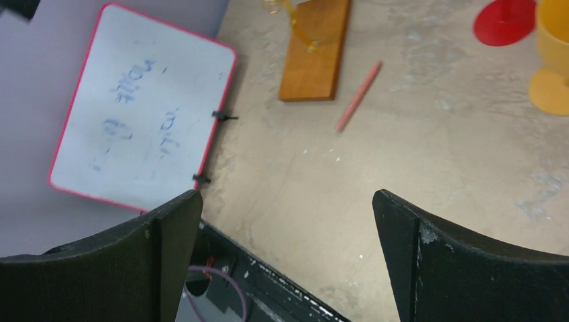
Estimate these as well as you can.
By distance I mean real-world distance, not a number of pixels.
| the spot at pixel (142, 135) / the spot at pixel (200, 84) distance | 17.0 cm |
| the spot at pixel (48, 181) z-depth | 60.8 cm |
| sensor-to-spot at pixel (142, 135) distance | 64.1 cm |
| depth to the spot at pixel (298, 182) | 54.9 cm |
